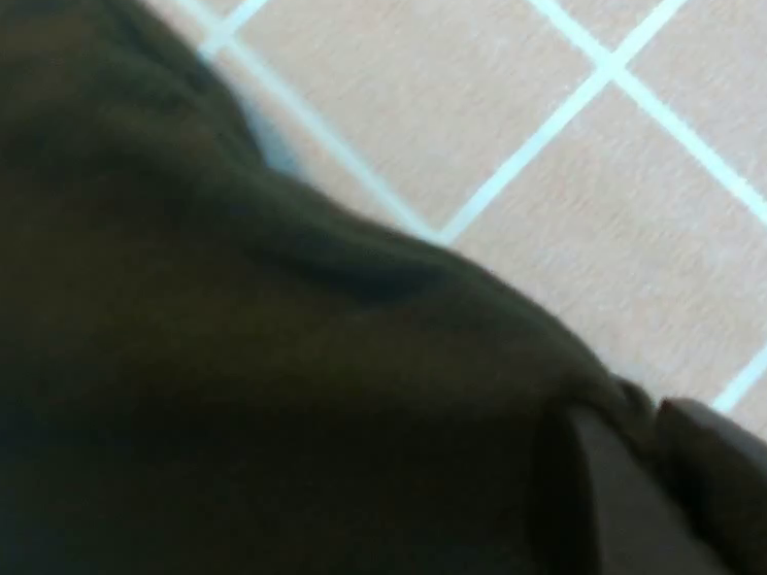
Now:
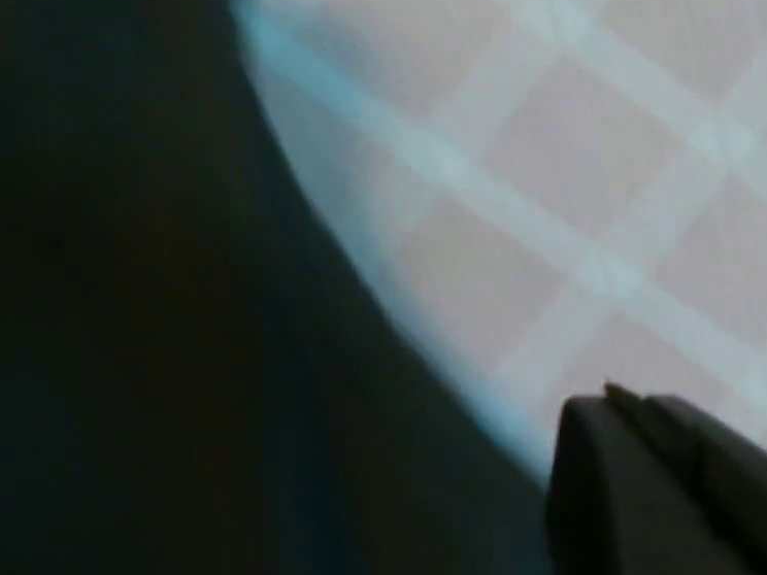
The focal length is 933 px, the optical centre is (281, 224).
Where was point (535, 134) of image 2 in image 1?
out of view
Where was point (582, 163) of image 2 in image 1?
out of view
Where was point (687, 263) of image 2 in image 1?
out of view
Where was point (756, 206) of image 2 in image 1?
out of view
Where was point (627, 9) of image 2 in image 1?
out of view
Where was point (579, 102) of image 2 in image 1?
out of view
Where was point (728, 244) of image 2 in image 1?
out of view
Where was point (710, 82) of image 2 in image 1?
out of view
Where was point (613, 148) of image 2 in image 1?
out of view
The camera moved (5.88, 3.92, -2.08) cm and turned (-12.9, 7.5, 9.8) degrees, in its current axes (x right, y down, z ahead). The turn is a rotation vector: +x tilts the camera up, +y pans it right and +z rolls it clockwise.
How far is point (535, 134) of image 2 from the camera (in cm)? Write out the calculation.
Same point in image 1: out of view, so can't triangulate
Estimated depth ≈ 19.1 cm
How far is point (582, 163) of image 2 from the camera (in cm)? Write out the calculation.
Same point in image 1: out of view, so can't triangulate
Estimated depth ≈ 19.3 cm
